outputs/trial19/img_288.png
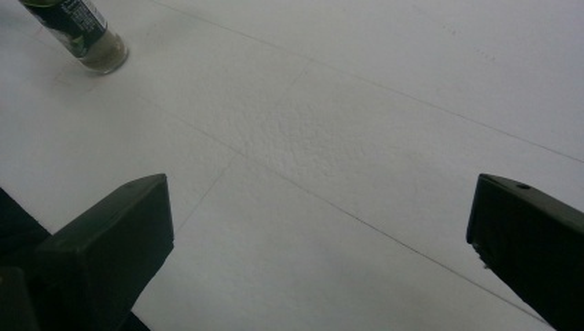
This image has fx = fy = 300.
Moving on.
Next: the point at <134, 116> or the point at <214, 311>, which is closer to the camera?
the point at <214, 311>
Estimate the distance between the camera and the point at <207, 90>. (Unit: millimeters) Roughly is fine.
roughly 229 mm
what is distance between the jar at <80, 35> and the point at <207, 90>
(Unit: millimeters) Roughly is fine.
roughly 100 mm
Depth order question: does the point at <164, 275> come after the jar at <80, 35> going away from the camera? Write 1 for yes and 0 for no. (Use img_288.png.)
0
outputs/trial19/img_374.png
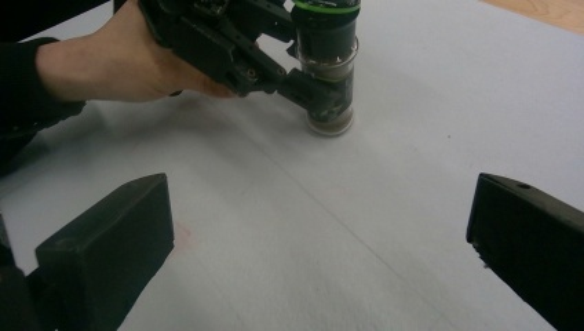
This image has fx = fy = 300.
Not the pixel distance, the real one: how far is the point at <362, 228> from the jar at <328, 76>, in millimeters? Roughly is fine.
roughly 106 mm
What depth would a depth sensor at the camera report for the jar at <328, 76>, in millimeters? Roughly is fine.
roughly 198 mm
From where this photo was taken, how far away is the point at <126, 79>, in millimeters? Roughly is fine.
roughly 206 mm
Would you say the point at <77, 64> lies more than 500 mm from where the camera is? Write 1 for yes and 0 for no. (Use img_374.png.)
0
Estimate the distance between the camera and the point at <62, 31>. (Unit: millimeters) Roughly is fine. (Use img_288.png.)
roughly 213 mm
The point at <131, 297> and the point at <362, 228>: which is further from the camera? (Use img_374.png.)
the point at <362, 228>
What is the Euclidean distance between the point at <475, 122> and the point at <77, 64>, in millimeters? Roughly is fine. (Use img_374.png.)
roughly 304 mm
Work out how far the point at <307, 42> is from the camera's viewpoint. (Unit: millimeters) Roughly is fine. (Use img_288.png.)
roughly 238 mm
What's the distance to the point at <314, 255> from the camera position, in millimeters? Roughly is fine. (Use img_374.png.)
roughly 203 mm
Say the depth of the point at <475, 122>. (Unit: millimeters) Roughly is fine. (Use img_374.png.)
roughly 245 mm
